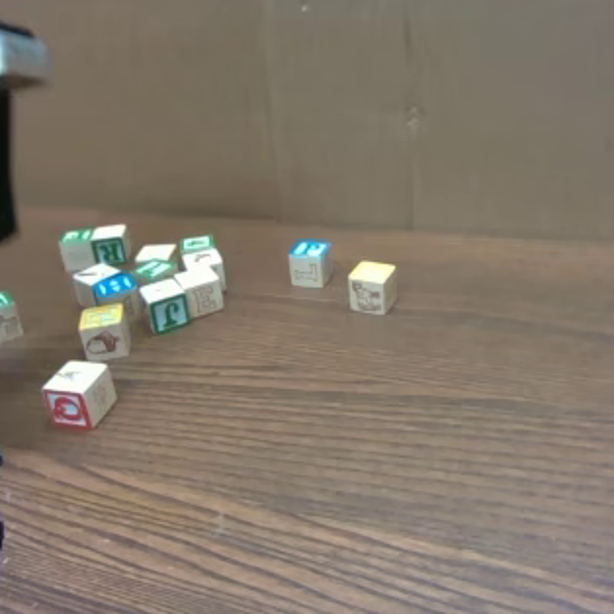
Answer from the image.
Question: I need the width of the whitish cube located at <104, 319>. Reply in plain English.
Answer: Best guess: 3.5 centimeters.

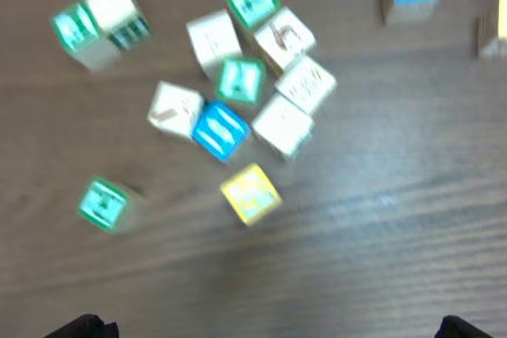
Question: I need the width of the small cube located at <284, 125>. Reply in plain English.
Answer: Best guess: 3.5 centimeters.

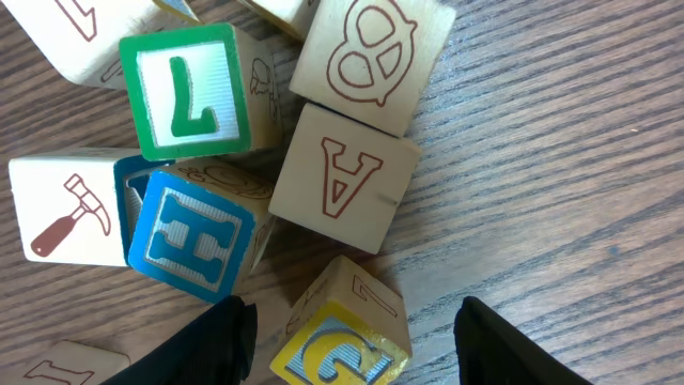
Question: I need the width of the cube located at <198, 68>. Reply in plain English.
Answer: Best guess: 3.8 centimeters.

